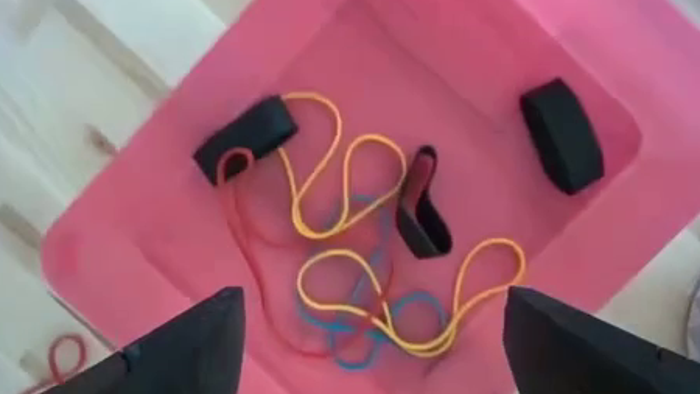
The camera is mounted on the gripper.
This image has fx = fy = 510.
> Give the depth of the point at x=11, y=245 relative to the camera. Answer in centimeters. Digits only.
27.7
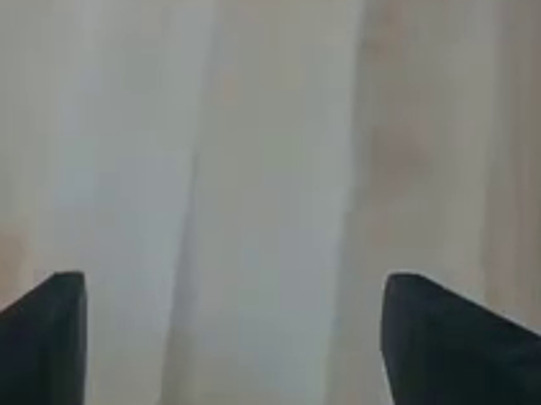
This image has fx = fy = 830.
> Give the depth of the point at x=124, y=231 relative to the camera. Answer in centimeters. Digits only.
24.4
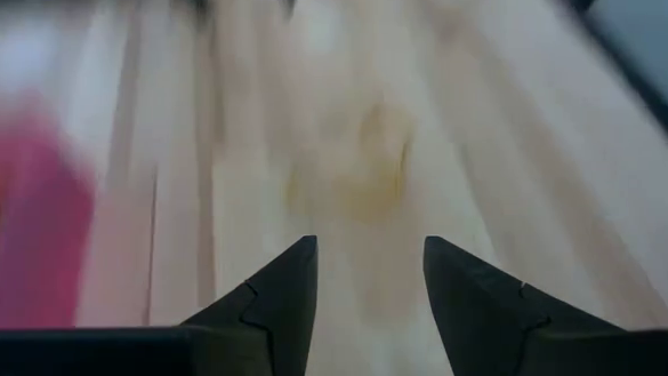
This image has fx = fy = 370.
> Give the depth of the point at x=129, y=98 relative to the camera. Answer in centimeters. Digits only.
33.0
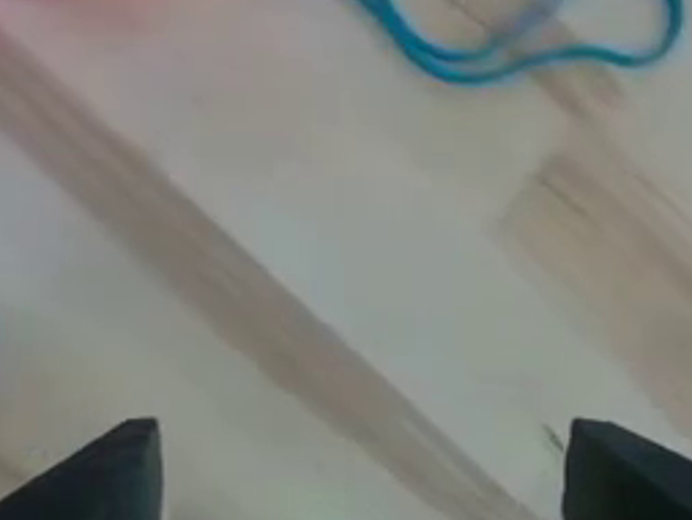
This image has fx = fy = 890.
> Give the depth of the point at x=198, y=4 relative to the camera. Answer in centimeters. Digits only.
21.9
